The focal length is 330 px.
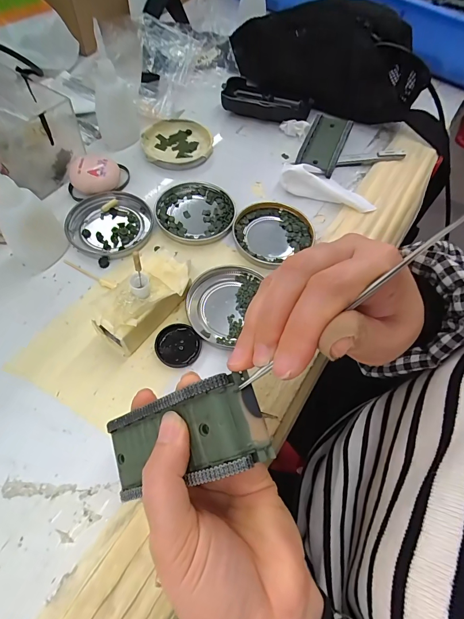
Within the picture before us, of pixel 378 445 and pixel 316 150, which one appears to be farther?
pixel 316 150

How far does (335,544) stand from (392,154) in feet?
1.343

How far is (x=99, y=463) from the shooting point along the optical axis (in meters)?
0.227

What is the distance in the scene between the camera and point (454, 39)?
44.3 centimetres

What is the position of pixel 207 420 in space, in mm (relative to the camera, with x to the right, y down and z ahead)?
(-12, 53, 159)

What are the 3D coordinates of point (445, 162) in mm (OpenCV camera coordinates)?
(278, -191, 434)

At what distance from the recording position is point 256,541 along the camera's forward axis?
6.48 inches

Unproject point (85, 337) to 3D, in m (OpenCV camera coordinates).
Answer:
(-0.117, 0.023, 0.268)

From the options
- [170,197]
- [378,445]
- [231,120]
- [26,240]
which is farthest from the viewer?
[231,120]

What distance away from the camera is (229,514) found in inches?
7.07

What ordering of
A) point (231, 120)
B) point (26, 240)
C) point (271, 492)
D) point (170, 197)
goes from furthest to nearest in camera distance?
point (231, 120) → point (170, 197) → point (26, 240) → point (271, 492)

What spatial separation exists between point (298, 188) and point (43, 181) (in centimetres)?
26.2

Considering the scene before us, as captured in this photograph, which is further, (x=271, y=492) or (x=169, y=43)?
(x=169, y=43)

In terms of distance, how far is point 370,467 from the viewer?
25.2 centimetres

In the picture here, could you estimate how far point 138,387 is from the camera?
254 mm

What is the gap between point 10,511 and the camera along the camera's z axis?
0.211 meters

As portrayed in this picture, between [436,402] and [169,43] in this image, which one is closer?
[436,402]

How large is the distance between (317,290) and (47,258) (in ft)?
0.837

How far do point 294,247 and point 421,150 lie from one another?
0.800 ft

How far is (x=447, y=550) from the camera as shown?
0.474 feet

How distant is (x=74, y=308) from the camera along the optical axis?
282 millimetres

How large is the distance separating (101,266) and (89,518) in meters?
0.197

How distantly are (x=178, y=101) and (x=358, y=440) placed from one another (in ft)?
1.442
